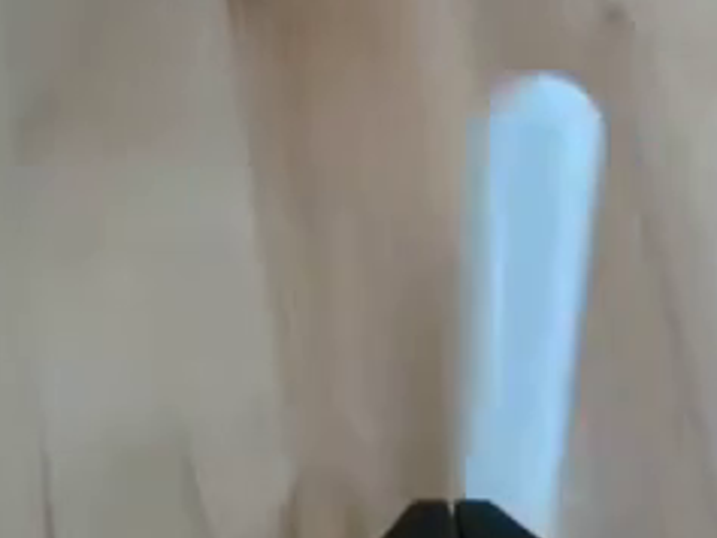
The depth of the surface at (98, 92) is 7.8 inches.
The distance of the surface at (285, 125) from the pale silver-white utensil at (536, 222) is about 2.1 inches.
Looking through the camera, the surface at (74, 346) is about 7.2 inches away.
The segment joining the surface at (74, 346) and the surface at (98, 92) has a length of 2.0 inches.
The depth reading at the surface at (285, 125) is 7.9 inches.
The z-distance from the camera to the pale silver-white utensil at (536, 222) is 7.7 inches.
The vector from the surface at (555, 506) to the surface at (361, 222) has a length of 2.6 inches.
